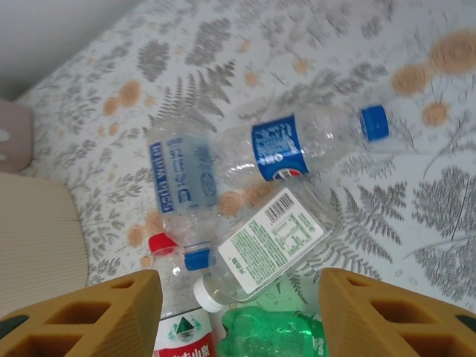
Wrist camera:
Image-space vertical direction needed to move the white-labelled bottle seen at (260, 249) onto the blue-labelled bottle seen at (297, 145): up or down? up
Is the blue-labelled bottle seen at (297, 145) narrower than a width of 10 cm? Yes
